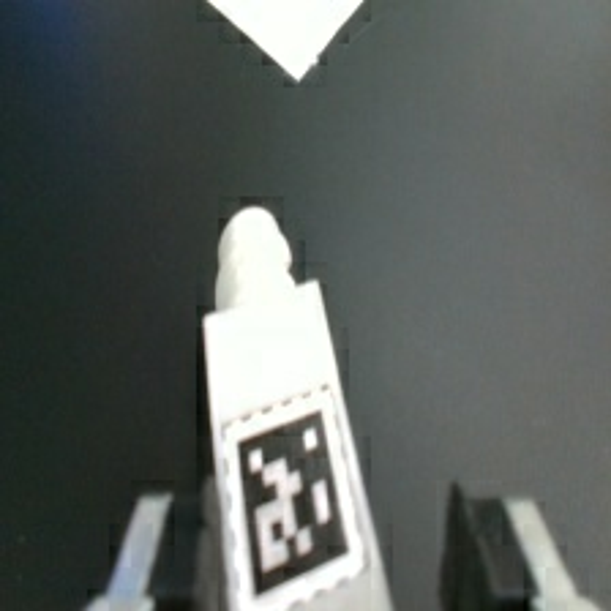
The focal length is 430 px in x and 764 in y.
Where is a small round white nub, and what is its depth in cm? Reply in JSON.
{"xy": [255, 260], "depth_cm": 12.2}
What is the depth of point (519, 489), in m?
0.125
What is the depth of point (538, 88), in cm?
19.8
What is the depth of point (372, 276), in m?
0.154
